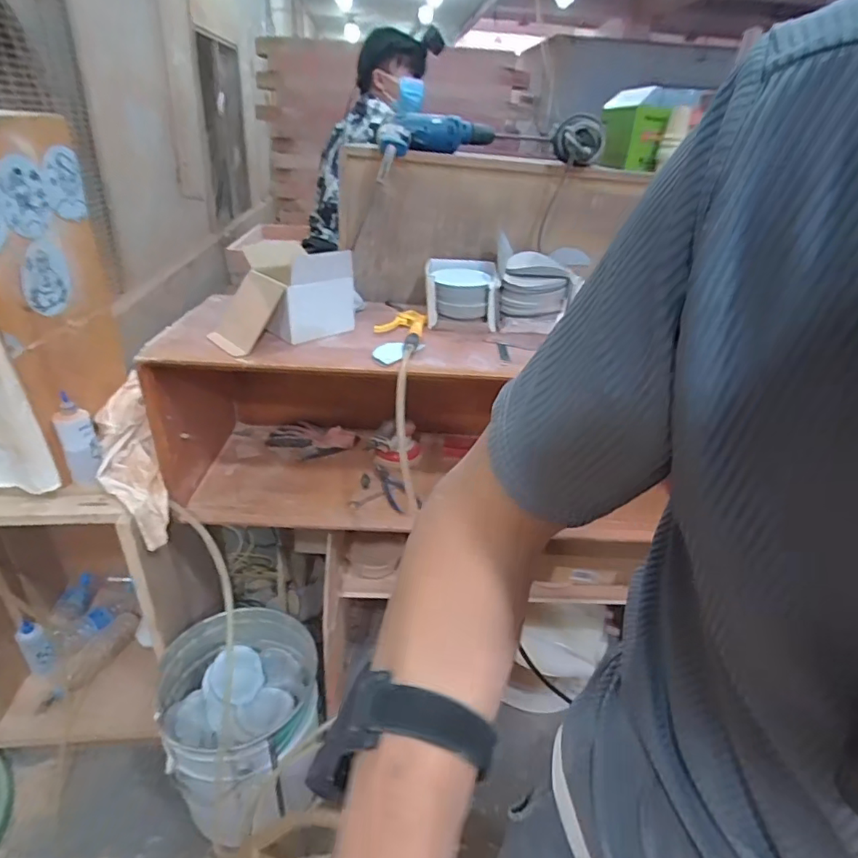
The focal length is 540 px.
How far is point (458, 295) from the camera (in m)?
1.003
